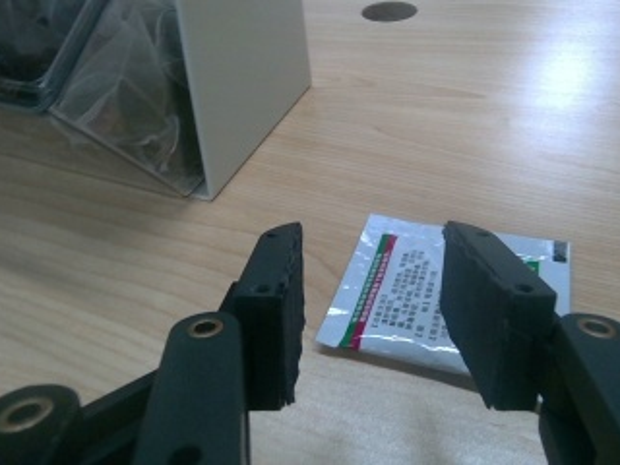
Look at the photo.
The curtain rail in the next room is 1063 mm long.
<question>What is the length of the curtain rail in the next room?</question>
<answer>1063 mm</answer>
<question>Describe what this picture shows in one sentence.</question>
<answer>A black two-fingered gripper reaches over a light wood-look table towards a silvery printed packet, with a pale box and some clear plastic at the upper left.</answer>
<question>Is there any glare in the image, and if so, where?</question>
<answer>Yes, a bright patch of light reflects off the table at the upper right.</answer>
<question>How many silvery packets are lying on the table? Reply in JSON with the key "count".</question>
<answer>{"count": 1}</answer>
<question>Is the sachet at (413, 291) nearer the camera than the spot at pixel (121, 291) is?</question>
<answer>Yes.</answer>
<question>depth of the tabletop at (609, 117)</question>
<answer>22.8 centimetres.</answer>
